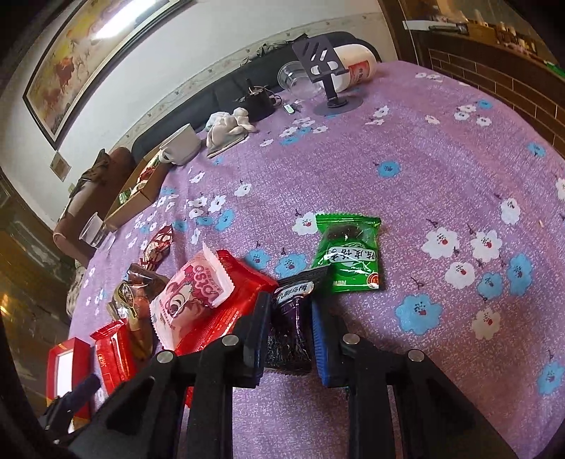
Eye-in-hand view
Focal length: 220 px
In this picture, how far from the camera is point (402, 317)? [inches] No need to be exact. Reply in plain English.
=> The z-distance from the camera to point (402, 317) is 4 in.
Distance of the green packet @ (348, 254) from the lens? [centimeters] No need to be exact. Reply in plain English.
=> The green packet @ (348, 254) lies at roughly 12 cm from the camera.
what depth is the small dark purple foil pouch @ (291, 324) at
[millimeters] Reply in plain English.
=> The distance from the camera to the small dark purple foil pouch @ (291, 324) is 103 mm.
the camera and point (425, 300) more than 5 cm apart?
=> yes
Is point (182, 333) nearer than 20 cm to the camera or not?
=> yes
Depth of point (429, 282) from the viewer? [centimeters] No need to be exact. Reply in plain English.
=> Looking through the camera, point (429, 282) is about 10 cm away.
